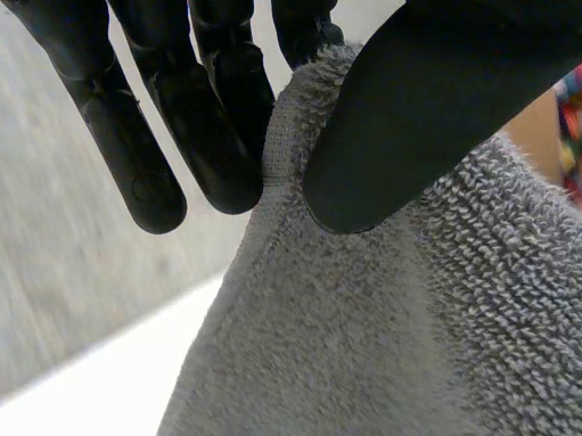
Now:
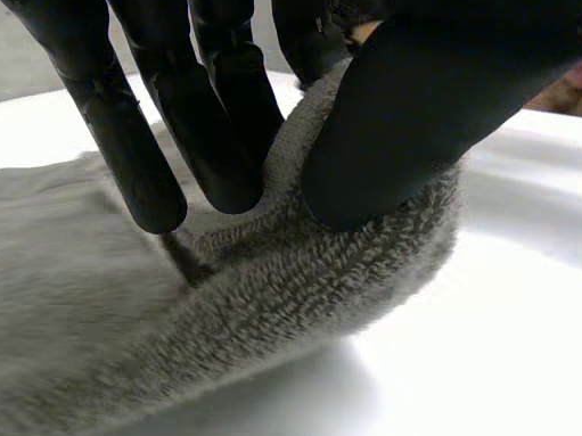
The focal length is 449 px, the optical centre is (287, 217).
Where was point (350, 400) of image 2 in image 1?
out of view
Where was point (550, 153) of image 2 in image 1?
out of view
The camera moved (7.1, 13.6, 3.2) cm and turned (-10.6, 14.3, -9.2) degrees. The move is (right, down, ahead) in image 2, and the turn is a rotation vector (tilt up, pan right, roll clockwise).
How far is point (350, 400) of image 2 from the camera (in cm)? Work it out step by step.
Match in image 1: out of view, so can't triangulate
Depth ≈ 19.7 cm
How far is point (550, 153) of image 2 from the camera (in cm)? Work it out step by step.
Match in image 1: out of view, so can't triangulate
Depth ≈ 41.7 cm
